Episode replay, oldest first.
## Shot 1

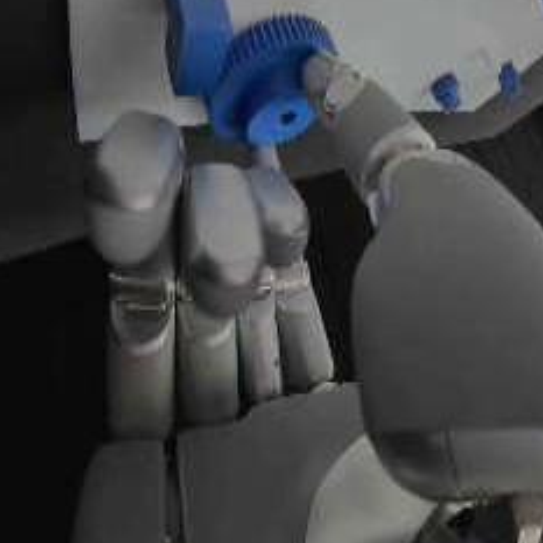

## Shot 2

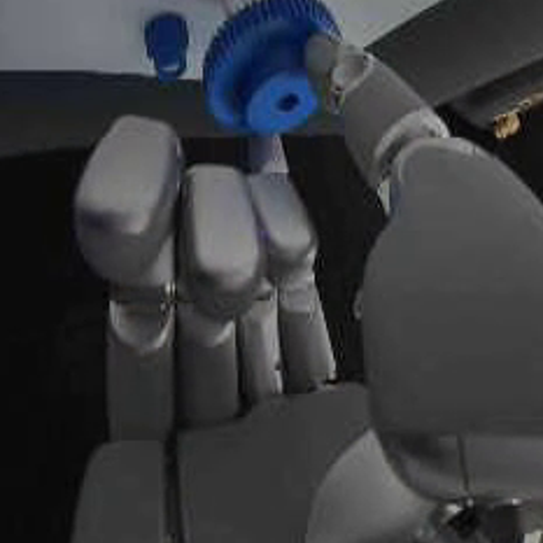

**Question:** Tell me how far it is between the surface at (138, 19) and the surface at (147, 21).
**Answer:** Approx. 0.005 m

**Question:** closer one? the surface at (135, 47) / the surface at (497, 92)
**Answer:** The surface at (135, 47)

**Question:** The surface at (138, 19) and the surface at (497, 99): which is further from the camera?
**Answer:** The surface at (497, 99)

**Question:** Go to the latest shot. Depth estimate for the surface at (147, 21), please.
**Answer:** Approx. 0.129 m

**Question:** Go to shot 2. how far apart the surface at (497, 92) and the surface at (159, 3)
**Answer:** Approx. 1.338 m

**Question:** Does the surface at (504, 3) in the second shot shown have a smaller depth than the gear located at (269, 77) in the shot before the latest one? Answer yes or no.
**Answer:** No

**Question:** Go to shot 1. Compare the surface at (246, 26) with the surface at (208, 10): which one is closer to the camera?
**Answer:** The surface at (208, 10)

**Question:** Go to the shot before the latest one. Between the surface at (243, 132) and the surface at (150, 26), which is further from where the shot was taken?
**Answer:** The surface at (243, 132)

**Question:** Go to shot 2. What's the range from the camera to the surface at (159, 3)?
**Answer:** Approx. 0.120 m

